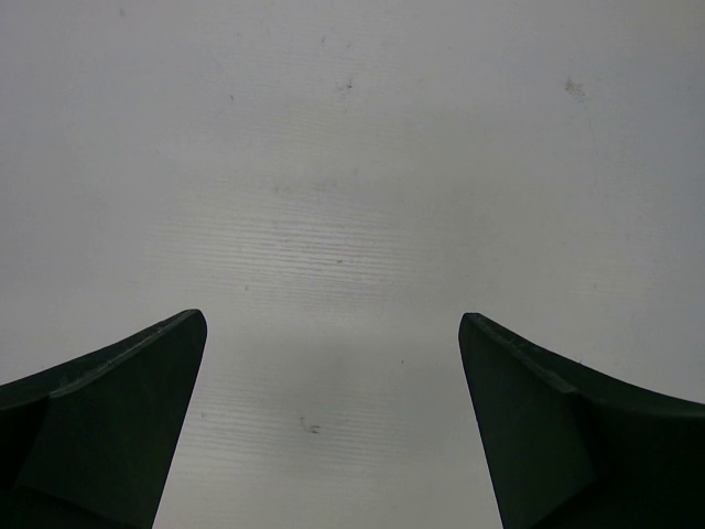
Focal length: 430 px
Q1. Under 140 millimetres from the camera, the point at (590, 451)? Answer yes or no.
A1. Yes.

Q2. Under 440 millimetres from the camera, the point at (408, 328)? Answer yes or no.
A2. Yes.

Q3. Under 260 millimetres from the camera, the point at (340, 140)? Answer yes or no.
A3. No.

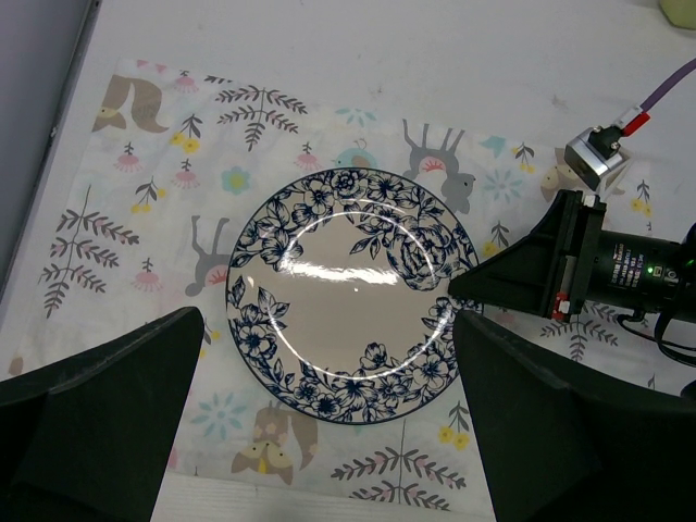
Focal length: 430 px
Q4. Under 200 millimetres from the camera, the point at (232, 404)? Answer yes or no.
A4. No.

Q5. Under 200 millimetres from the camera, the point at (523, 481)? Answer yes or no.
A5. Yes.

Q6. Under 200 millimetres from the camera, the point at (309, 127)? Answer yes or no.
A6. No.

